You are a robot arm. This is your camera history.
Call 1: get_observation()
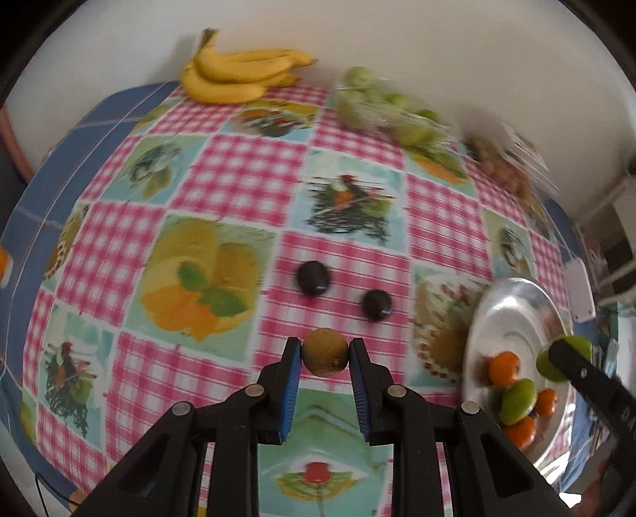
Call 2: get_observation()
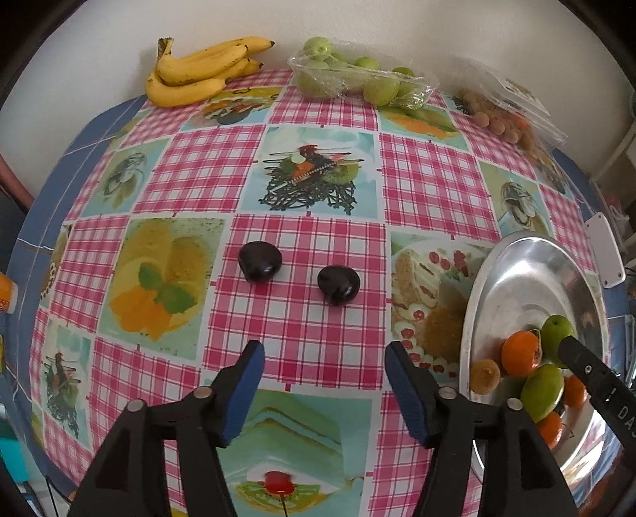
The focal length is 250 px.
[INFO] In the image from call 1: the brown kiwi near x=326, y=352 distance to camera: 0.11 m
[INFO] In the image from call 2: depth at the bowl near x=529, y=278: 0.17 m
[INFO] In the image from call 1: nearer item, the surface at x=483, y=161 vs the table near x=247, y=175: the table near x=247, y=175
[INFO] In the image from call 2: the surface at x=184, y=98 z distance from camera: 0.24 m
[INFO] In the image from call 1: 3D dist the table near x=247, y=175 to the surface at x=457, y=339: 0.27 m
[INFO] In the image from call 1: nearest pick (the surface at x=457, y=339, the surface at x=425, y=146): the surface at x=457, y=339
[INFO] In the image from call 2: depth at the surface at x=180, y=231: 0.18 m
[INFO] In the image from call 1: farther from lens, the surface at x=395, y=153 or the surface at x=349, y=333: the surface at x=395, y=153
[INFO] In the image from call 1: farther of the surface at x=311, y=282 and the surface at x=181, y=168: the surface at x=181, y=168
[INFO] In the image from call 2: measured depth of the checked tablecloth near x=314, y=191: 0.19 m
